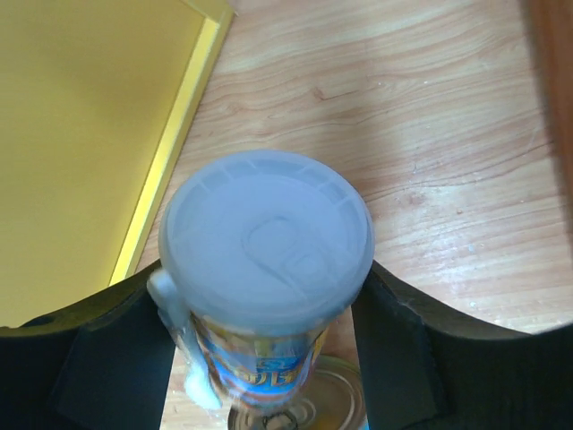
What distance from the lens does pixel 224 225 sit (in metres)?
0.106

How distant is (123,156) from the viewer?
191 mm

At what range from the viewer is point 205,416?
0.278m

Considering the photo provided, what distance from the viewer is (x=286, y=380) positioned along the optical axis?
13.6 centimetres

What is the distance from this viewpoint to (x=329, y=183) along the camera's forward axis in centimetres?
11.6

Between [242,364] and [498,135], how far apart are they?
17.4 cm

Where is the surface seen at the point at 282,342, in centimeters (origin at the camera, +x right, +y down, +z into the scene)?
(0.0, 3.8, 10.3)

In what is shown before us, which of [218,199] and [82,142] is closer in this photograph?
[218,199]

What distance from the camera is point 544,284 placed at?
7.75 inches

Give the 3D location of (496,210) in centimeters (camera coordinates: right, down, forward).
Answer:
(12.0, -0.1, 19.5)

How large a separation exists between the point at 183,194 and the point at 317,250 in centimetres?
4.5

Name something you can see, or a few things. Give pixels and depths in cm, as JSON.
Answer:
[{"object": "slim can", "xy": [269, 242], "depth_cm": 10.6}]

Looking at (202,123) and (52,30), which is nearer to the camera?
(52,30)

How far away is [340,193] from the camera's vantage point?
0.377 feet

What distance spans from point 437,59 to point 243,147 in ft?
0.398

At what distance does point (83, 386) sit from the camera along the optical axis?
2.78 inches

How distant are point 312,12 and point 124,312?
0.600 ft

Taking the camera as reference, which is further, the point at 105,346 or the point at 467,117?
the point at 467,117
